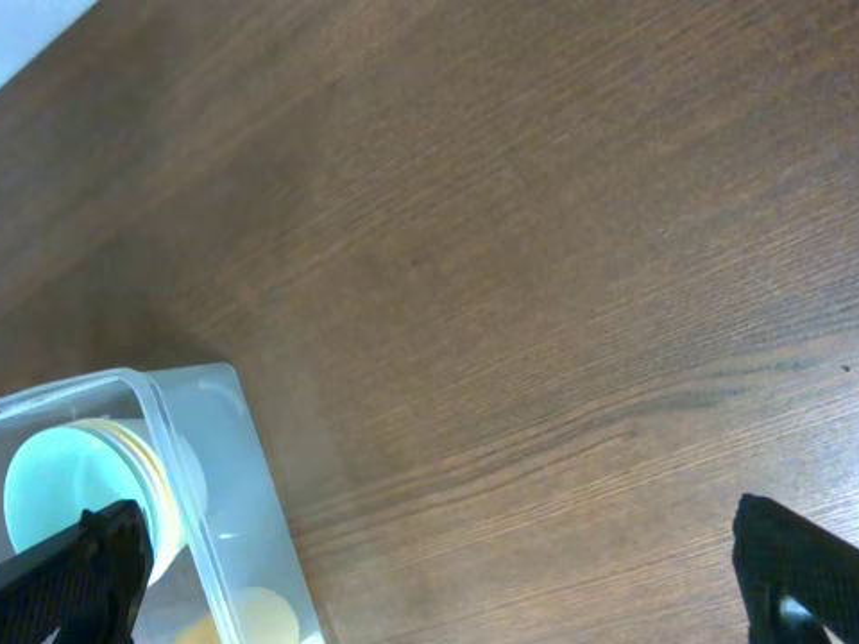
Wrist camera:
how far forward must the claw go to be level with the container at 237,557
Around 0.176 m

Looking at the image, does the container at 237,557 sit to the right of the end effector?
No

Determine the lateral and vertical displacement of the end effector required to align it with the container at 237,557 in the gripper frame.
0.112 m left; 0.194 m down

